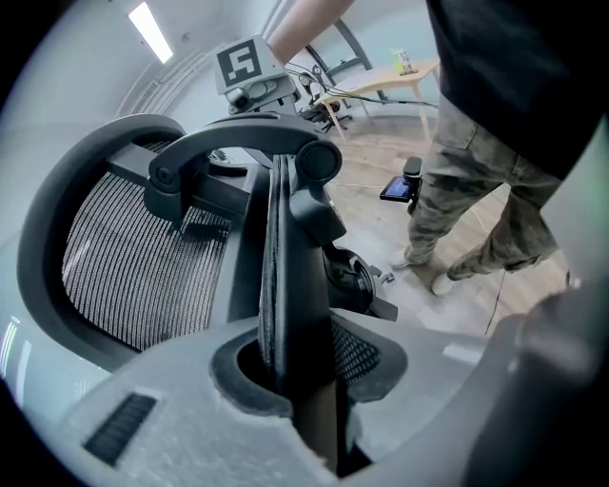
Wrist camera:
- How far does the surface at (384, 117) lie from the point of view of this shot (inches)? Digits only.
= 63.6
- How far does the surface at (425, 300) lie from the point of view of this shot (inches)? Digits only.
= 27.4
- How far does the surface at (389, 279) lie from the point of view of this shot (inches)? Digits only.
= 34.6
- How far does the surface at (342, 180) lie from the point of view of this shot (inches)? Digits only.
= 63.3
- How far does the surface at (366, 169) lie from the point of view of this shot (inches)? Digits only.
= 56.2
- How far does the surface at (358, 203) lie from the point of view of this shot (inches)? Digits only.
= 52.1
